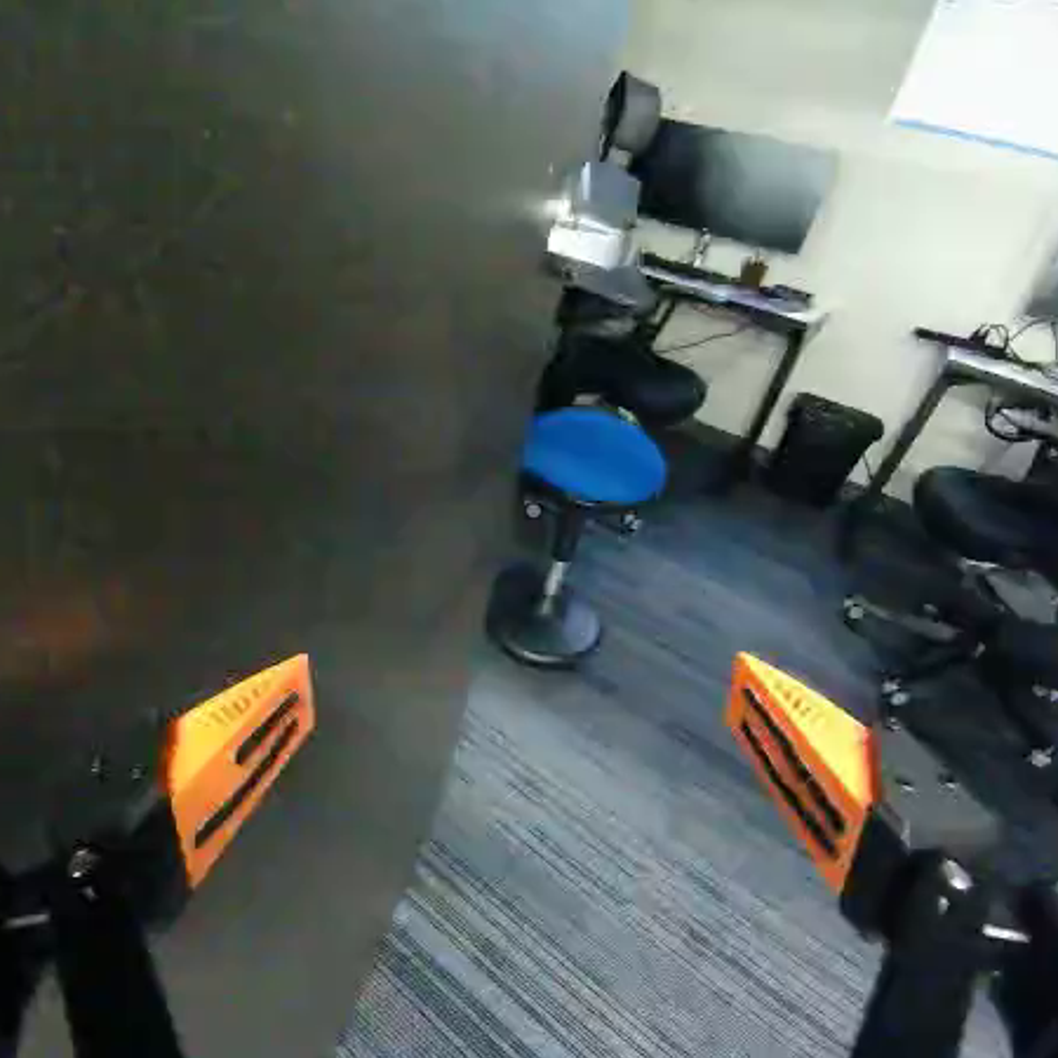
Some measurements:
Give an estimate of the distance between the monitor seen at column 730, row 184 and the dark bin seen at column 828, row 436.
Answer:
~1.103m
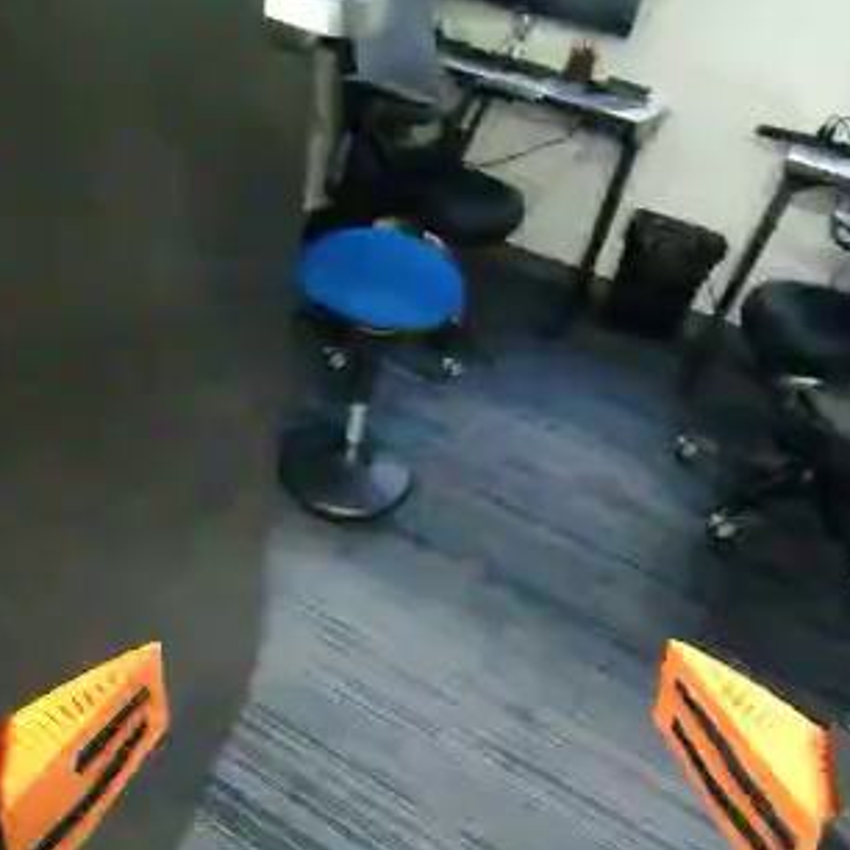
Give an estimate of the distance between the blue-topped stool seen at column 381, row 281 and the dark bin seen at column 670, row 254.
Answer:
~1.696m
